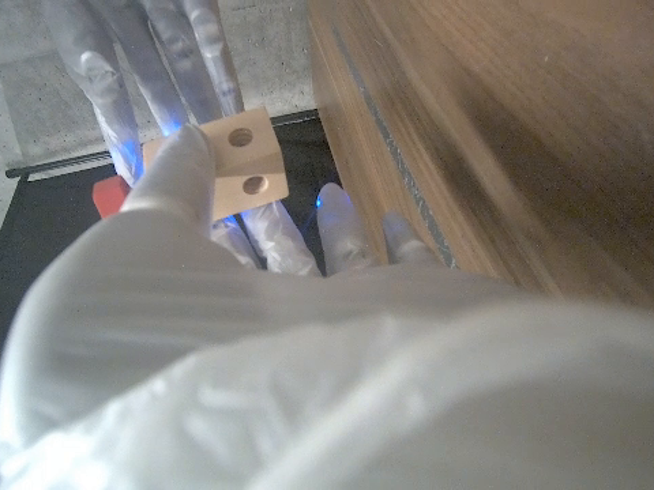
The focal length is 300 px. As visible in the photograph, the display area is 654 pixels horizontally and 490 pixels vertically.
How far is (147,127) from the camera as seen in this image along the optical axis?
2.496 feet

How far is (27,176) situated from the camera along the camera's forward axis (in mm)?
734

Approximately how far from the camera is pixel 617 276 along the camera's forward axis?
13.8 cm

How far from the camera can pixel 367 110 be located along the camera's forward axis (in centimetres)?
40.9

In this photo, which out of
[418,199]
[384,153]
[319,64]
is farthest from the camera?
[319,64]

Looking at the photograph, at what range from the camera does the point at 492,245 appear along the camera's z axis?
0.696 ft

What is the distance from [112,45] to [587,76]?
240mm

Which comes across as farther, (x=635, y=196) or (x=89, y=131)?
(x=89, y=131)

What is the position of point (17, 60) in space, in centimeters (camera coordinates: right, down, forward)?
(-64.6, -35.4, 57.7)

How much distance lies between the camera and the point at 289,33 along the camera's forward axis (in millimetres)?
690

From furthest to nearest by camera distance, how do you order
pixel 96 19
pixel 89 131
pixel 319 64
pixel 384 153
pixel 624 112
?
pixel 89 131 > pixel 319 64 > pixel 384 153 > pixel 96 19 > pixel 624 112

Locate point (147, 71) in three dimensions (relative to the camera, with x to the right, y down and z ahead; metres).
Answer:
(-0.120, -0.106, 0.193)

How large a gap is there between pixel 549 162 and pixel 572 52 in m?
0.04

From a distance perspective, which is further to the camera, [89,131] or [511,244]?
[89,131]

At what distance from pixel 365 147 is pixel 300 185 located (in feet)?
0.87

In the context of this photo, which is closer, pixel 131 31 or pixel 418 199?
pixel 131 31

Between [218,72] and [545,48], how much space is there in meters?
0.18

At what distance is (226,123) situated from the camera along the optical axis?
4.89 inches

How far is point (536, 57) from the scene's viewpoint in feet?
0.51

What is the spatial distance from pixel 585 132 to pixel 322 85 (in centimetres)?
60.7

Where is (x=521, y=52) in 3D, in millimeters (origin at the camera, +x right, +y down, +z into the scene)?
(95, -88, 163)

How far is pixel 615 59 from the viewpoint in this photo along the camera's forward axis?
0.12 metres

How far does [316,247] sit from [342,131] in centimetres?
20.3
